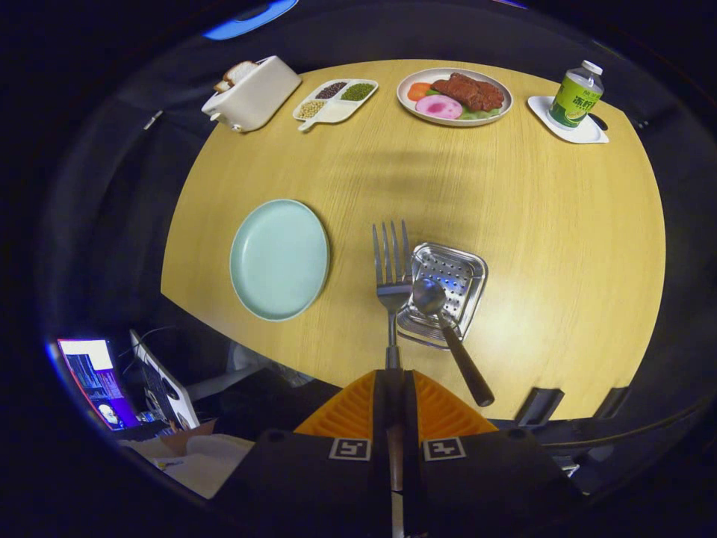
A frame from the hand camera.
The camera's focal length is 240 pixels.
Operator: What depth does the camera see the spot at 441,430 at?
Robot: 6.9 cm
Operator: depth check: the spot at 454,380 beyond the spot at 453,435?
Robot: Yes
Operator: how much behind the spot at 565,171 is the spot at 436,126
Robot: 7.7 cm
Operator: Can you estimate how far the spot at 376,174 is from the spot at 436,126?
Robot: 14.0 cm
